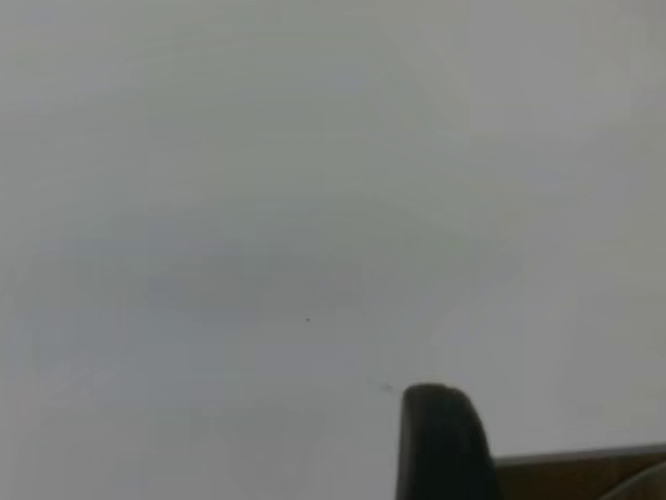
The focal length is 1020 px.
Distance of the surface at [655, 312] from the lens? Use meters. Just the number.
0.500
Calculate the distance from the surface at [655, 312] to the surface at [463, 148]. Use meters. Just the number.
0.121
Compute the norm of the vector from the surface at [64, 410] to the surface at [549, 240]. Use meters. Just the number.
0.246
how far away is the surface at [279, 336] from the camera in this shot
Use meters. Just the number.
0.486
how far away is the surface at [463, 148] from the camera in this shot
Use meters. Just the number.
0.530
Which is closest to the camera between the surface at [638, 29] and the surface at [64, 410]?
surface at [64, 410]
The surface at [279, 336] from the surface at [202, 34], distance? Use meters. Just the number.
0.176
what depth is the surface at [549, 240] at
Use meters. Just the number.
0.512
